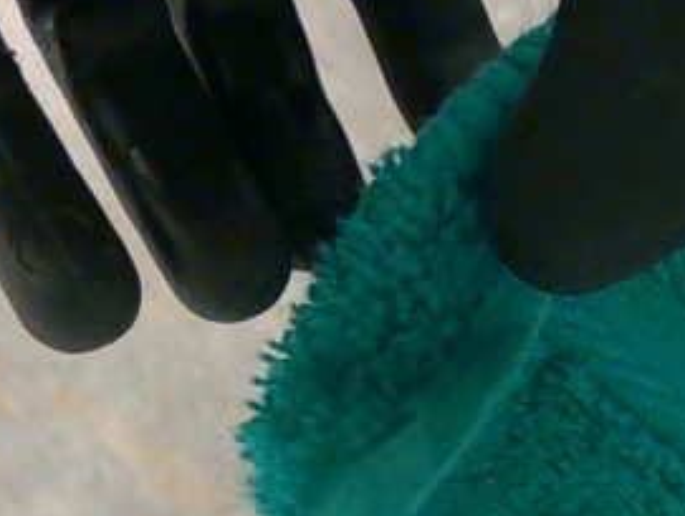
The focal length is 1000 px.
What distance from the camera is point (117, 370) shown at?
686 mm

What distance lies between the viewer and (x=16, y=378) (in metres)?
0.682

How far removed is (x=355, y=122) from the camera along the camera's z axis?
73.2 cm

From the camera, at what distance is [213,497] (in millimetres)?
672

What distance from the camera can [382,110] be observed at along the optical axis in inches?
29.04

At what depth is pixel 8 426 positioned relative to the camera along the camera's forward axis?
67.5 centimetres

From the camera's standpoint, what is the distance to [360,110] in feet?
2.408
